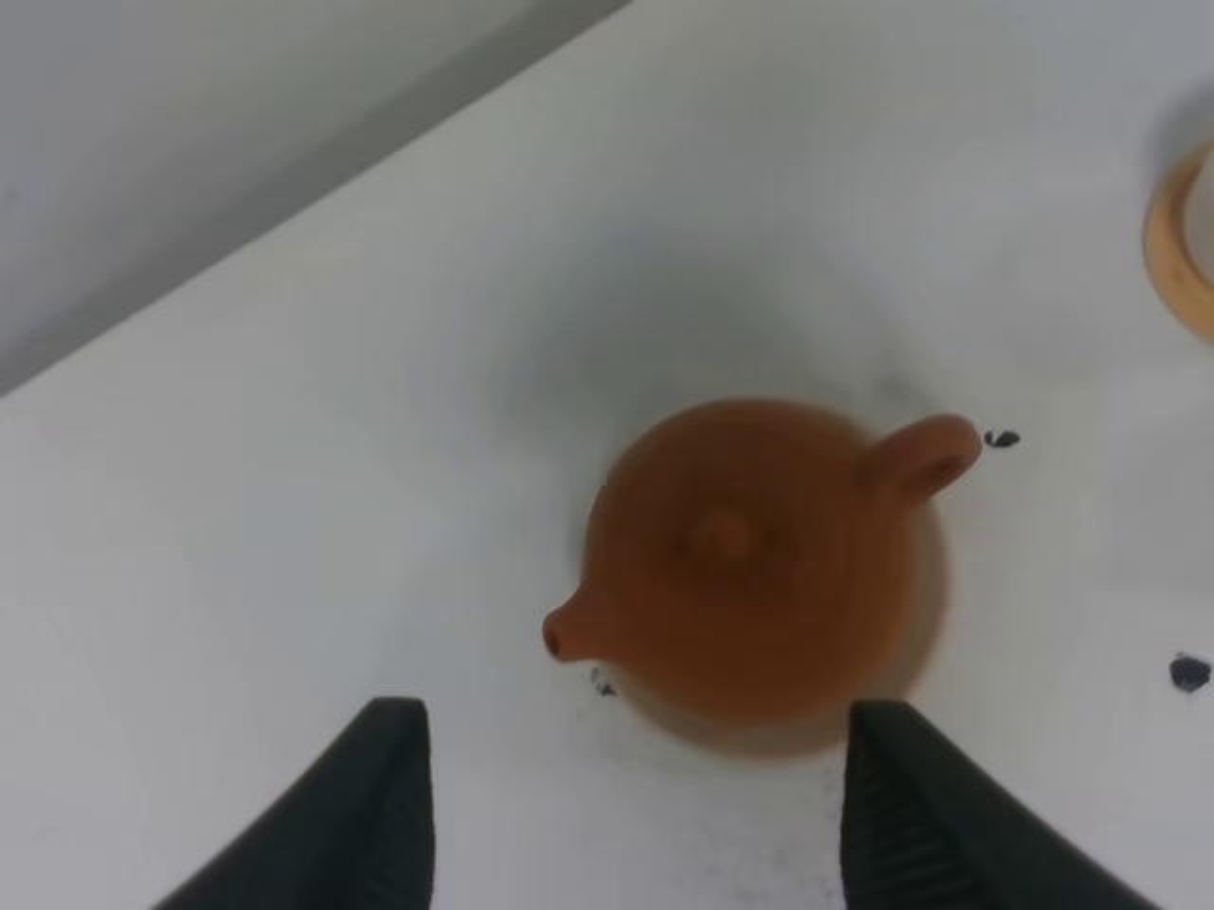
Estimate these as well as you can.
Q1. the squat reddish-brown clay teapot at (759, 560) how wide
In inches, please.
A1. Maybe 4.1 in.

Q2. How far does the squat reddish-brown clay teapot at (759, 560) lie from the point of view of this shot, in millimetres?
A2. The depth is 354 mm.

